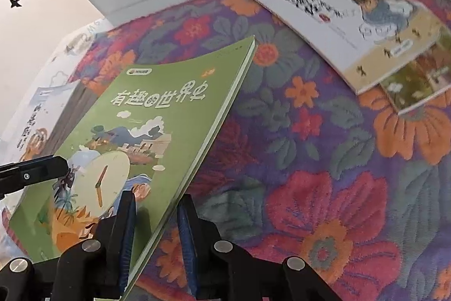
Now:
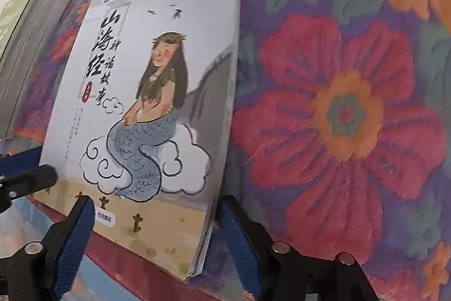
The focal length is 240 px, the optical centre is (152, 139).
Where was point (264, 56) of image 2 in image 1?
[270, 208]
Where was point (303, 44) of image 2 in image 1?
[301, 198]
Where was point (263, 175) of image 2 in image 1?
hidden
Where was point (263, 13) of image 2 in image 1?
[274, 168]
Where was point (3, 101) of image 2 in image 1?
hidden
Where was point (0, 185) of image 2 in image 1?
moved
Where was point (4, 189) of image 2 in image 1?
moved
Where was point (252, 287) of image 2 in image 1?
on the gripper
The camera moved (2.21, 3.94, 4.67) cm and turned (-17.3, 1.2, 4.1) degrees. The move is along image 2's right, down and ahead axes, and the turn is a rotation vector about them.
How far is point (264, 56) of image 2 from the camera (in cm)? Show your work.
Match in image 1: (270, 208)
Lens distortion: too large to triangulate
Depth by eye: about 11.2 cm
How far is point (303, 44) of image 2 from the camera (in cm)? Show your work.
Match in image 1: (301, 198)
Lens distortion: too large to triangulate
Depth by eye: about 10.0 cm
